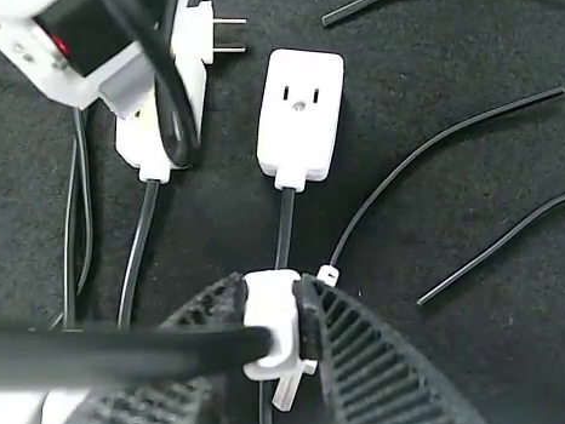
(1) please estimate depth for pixel (204,119)
No need to be exact.
Solution: about 0.24 metres
(2) What is the Euclidean distance between pixel (79,89) and pixel (204,119)? No need to be exact.
Solution: about 0.10 metres
(3) How far into the scene is pixel (529,320), counting from the camera? No need to be exact.
Solution: about 0.20 metres
(4) Depth ordering question: pixel (79,89) in front of pixel (496,89) relative to the camera?
Solution: yep
(5) Work out how far pixel (217,228) is from the camera's viewpoint. No need to be exact.
Solution: about 0.22 metres
(6) Q: distance between pixel (217,228) and pixel (496,89)? No need to be exact.
Solution: about 0.13 metres
(7) What's the z-distance of pixel (354,89) from the camera? No need to be exact.
Solution: about 0.23 metres
